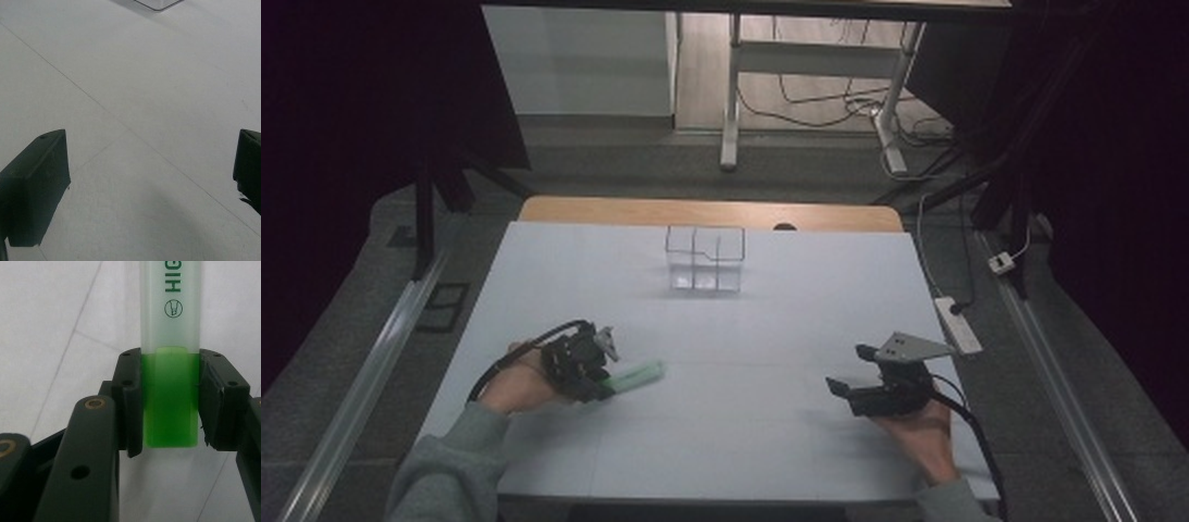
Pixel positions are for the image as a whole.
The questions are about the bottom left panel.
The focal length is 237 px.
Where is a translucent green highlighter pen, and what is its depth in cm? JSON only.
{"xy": [170, 364], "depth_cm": 9.1}
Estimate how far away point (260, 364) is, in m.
0.111
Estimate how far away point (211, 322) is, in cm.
10.9
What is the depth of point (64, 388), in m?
0.112
